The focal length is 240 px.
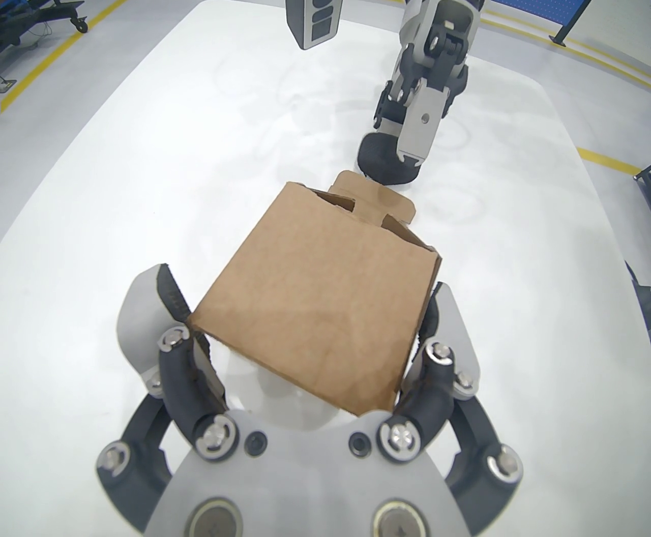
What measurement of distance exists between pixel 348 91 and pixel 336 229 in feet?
0.892

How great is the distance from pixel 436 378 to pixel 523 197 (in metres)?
0.291

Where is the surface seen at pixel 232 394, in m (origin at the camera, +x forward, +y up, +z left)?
(0.151, -0.077, 0.050)

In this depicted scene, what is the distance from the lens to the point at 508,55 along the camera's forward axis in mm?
1657

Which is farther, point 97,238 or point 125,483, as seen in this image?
point 97,238

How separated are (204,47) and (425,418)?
1.462 ft

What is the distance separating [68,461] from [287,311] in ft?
0.536

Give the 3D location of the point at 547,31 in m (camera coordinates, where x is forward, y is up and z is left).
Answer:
(1.836, 2.154, -2.109)

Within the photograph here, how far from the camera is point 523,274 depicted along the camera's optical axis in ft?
0.706

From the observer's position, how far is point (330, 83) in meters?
0.294

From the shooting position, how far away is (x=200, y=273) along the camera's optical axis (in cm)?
18.1

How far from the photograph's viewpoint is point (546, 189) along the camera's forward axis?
269mm

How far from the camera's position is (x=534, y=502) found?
141 millimetres

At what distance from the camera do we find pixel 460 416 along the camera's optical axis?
0.076 m

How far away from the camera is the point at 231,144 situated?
0.776 feet

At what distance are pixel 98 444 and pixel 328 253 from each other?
17.1cm

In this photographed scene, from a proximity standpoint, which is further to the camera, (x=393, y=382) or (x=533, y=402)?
(x=533, y=402)

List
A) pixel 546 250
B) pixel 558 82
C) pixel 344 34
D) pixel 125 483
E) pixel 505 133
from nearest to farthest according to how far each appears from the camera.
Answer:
1. pixel 125 483
2. pixel 546 250
3. pixel 505 133
4. pixel 344 34
5. pixel 558 82

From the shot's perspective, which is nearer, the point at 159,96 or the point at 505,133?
the point at 159,96

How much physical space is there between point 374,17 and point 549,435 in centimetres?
256.3

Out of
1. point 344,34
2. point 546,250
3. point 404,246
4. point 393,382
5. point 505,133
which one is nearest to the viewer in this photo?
point 393,382

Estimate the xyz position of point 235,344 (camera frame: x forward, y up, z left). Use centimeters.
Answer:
(8.8, -2.6, 2.7)

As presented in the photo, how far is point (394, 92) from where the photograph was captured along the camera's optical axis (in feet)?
0.661
